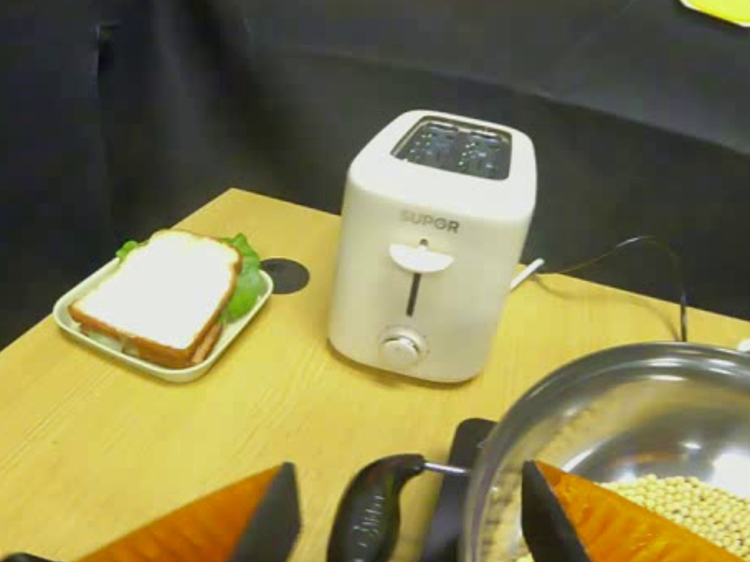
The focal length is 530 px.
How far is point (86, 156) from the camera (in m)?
0.583
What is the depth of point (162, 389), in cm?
31.0
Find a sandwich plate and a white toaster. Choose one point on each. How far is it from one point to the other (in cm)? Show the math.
Sandwich plate: at (60, 314), depth ≈ 32.5 cm
White toaster: at (441, 174), depth ≈ 33.4 cm
Offset across the image ≈ 30.5 cm
Depth offset = 33.4 − 32.5 = 0.9 cm
Total distance = √(offset across the image² + depth offset²) = √(30.5² + 0.9²) = 30.5 cm
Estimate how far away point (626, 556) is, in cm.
9.0
